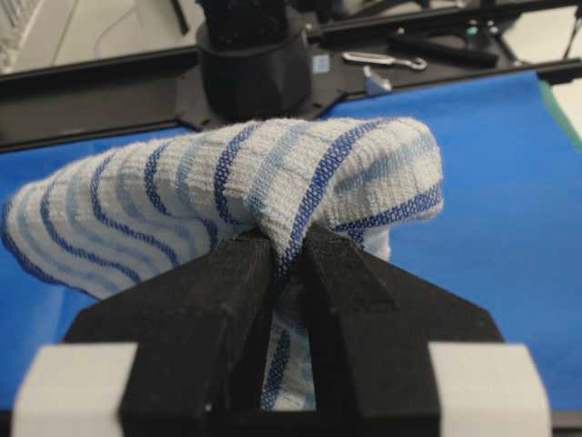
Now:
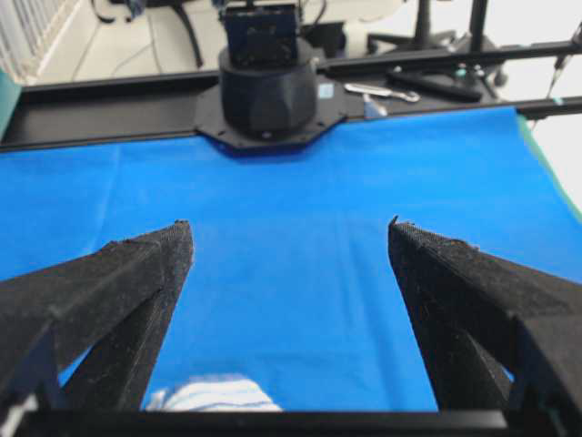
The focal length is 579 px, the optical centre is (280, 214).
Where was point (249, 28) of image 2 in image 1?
[230, 2]
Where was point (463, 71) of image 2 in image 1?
[474, 29]
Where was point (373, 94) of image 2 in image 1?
[374, 63]
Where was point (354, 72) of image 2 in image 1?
[351, 37]
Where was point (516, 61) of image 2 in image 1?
[532, 13]
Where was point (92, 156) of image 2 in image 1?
[64, 157]
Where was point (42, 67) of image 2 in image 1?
[24, 40]
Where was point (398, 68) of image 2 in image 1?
[401, 30]
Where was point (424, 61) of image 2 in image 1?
[429, 20]
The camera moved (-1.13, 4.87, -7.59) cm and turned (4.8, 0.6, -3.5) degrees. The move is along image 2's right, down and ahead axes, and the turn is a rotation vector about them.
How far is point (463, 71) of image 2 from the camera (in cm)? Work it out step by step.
In image 1: (474, 29)
Lens distortion: small
With the camera's turn undone = (474, 29) rotated by (-4.8, -0.6, 3.5) degrees = (472, 93)
Shift in y = 93 - 71 = 22 px
Pixels from centre = 93 - 214 = -121 px
Depth = (focal length * move down - pixels from centre * move ahead) / shift = (579 * 4.87 - (-121) * (-7.59)) / 22 = (2819.73 - 918.39) / 22 = 1901.34 / 22 = 86.4 cm
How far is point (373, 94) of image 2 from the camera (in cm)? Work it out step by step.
In image 1: (374, 63)
Lens distortion: small
With the camera's turn undone = (374, 63) rotated by (-4.8, -0.6, 3.5) degrees = (374, 120)
Shift in y = 120 - 94 = 26 px
Pixels from centre = 120 - 214 = -94 px
Depth = (focal length * move down - pixels from centre * move ahead) / shift = (579 * 4.87 - (-94) * (-7.59)) / 26 = (2819.73 - 713.46) / 26 = 2106.27 / 26 = 81.0 cm
